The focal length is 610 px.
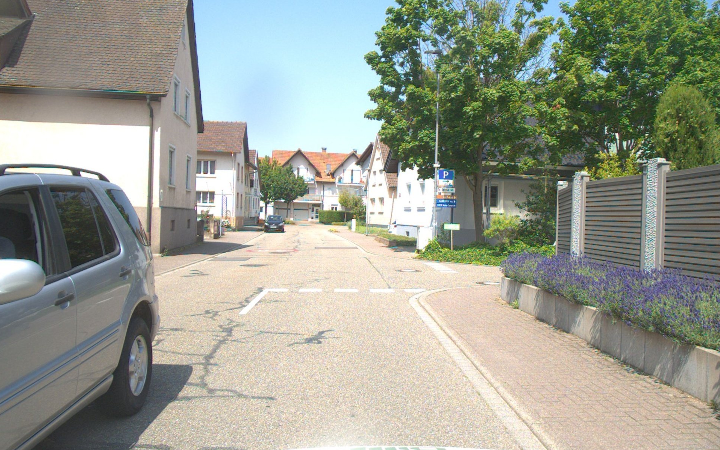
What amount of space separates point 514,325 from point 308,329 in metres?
2.87

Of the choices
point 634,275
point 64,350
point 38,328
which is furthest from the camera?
point 634,275

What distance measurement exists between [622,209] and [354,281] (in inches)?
297

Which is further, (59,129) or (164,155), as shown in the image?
(164,155)

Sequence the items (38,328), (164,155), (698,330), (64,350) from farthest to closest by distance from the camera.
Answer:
(164,155), (698,330), (64,350), (38,328)

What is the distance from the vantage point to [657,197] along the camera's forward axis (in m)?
7.11

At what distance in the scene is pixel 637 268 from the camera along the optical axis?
760 cm

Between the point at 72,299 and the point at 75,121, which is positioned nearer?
the point at 72,299

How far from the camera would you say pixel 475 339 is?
749cm

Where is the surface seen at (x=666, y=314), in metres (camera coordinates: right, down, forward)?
(2.73, 0.76, 5.39)

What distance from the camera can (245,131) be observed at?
173 ft

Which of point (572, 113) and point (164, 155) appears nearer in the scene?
point (164, 155)

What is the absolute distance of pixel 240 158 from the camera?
177 feet

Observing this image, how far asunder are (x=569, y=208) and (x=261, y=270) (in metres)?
9.27

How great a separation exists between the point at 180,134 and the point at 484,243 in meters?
13.3

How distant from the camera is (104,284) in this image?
12.9ft

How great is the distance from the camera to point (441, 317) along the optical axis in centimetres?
906

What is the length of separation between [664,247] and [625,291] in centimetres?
108

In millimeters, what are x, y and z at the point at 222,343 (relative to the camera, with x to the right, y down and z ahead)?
(-1642, 1348, 7296)

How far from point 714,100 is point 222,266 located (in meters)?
14.5

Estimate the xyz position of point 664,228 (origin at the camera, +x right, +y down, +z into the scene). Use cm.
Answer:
(348, 4, 691)

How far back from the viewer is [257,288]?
12.9 m

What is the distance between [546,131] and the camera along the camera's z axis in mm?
23413
